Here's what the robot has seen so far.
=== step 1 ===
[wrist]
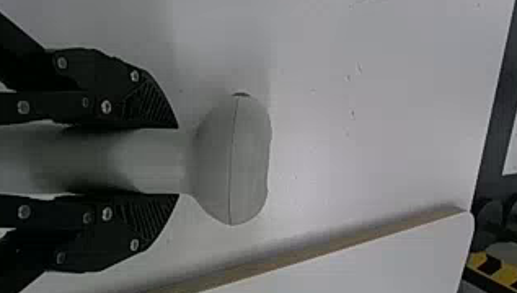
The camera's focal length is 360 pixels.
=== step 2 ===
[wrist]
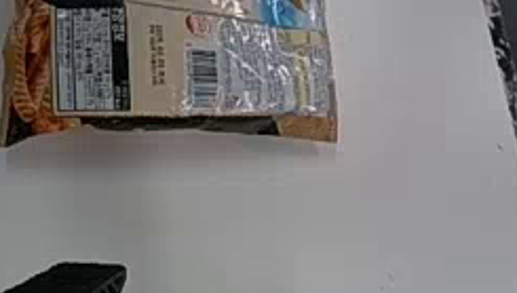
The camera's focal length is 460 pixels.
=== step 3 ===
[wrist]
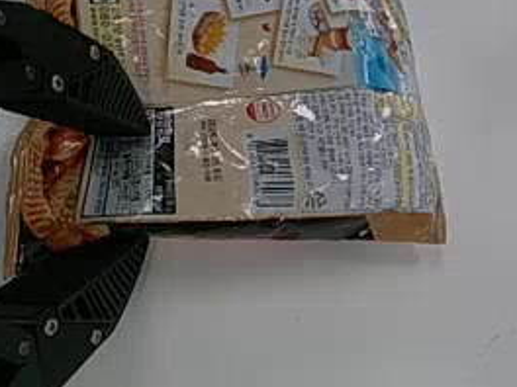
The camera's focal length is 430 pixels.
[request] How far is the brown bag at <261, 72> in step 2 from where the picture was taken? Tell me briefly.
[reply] It's about 29.1cm away.
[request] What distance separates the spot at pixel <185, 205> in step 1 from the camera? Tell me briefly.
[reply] Looks like 23.3cm.
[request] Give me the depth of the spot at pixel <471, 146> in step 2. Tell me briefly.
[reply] Approximately 43.6cm.
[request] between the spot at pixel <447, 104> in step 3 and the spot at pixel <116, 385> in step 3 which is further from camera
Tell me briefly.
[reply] The more distant is the spot at pixel <447, 104> in step 3.
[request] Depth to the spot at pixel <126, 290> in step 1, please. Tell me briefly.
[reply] Its depth is about 22.6cm.
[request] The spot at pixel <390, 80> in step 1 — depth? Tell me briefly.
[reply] Somewhere near 29.7cm.
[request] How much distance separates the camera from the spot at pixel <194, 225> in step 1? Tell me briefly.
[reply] The camera is 23.9cm from the spot at pixel <194, 225> in step 1.
